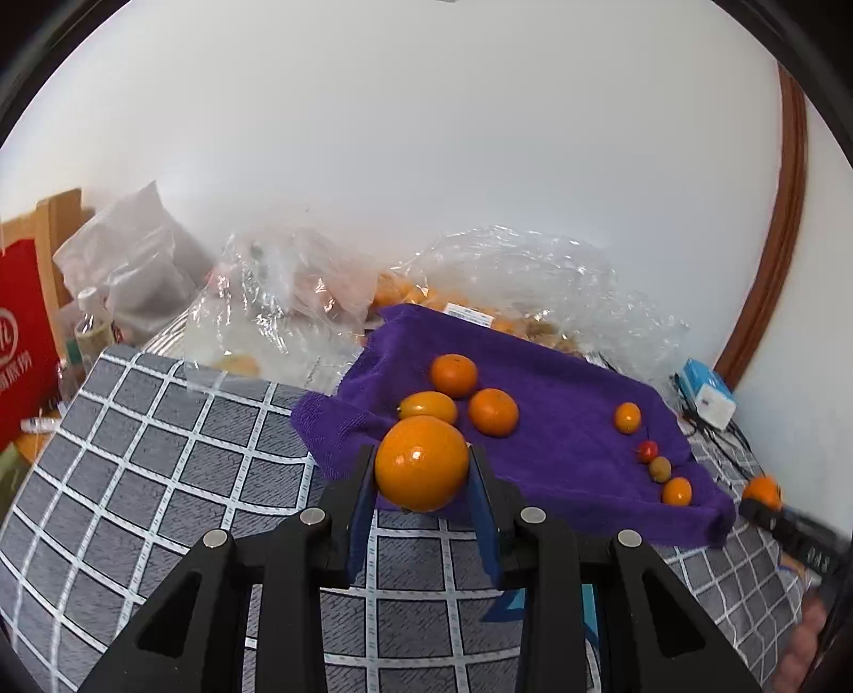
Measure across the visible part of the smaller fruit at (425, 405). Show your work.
True span ~ 4.1 cm
Edges: (400, 403), (457, 409)
Span in pixels = sqrt((457 - 400)**2 + (409 - 403)**2) = 57 px
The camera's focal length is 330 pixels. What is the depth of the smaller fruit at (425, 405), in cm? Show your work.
Depth = focal length * true span / span in pixels = 330 * 4.1 / 57 = 23.7 cm
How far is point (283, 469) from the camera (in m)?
0.186
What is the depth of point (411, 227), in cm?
42.5
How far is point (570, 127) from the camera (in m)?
0.333
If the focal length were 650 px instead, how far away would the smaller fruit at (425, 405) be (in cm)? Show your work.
Depth = focal length * true span / span in pixels = 650 * 4.1 / 57 = 46.8 cm
